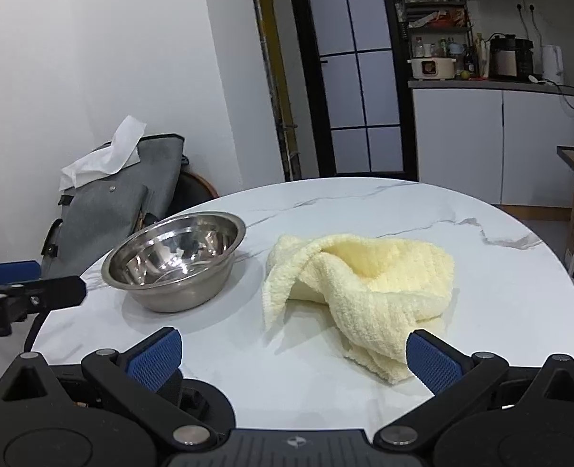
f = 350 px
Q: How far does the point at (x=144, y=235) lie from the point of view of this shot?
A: ~38.6 cm.
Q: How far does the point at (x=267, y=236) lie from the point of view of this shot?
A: ~44.1 cm.
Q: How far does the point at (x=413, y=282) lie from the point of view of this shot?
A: ~26.7 cm.
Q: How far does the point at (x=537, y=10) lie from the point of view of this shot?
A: ~145.3 cm.
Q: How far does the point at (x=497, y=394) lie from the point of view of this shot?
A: ~7.1 cm.
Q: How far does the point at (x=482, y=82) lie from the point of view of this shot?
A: ~146.9 cm.
